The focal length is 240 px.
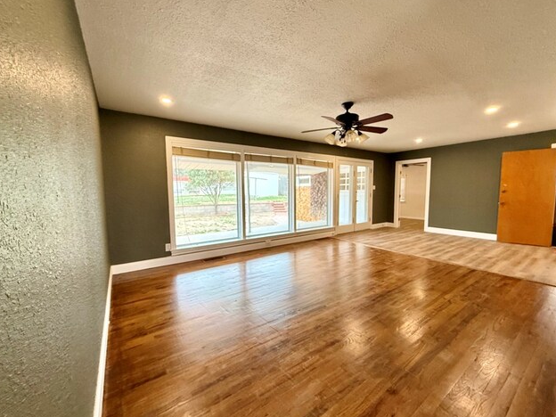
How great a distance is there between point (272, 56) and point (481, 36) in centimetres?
163

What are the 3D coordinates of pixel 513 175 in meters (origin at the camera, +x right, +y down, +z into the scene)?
(5.11, -0.73, 5.13)

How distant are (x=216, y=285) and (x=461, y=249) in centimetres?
482

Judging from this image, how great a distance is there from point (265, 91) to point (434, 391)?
3073 mm

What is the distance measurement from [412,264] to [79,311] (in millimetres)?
4229

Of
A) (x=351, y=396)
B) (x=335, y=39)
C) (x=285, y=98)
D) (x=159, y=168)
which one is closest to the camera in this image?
(x=351, y=396)

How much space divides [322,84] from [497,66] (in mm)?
1620

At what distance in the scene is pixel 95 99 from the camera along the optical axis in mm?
2775

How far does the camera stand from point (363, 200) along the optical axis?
23.3ft

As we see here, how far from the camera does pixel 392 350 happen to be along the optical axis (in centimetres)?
184

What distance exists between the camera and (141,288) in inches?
118

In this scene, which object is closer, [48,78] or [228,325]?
[48,78]

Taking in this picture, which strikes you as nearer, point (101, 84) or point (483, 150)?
point (101, 84)

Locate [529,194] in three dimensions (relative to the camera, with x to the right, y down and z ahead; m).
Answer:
(5.28, -0.29, 4.97)

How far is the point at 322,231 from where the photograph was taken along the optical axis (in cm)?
605

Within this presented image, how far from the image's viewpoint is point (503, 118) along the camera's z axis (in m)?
3.91

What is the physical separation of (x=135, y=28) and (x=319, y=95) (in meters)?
1.99

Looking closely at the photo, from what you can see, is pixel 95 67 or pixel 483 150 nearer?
pixel 95 67

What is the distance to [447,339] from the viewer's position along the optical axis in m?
1.97

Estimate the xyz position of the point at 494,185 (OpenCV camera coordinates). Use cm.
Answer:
(506, -53, 552)

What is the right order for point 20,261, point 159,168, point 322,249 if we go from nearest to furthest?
point 20,261 < point 159,168 < point 322,249

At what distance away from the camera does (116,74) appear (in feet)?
7.77

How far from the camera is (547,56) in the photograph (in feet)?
6.78
